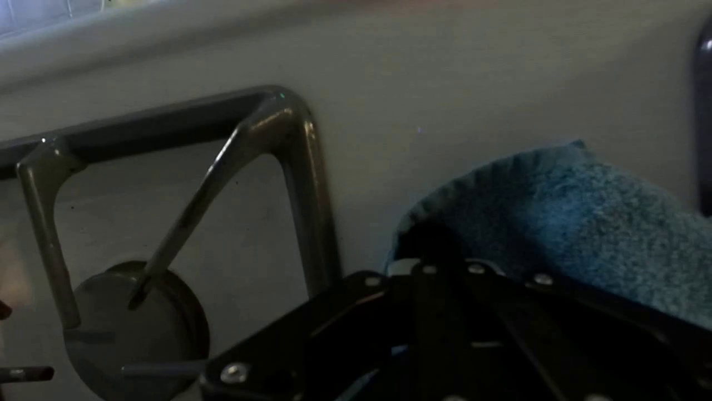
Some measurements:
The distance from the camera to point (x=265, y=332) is 3.9 in.
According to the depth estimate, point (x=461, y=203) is 5.9 in from the camera.
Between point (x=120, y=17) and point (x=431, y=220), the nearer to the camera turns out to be point (x=431, y=220).
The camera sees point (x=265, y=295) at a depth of 8.4 in.
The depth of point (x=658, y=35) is 5.6 in.
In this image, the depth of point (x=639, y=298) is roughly 5.3 in.
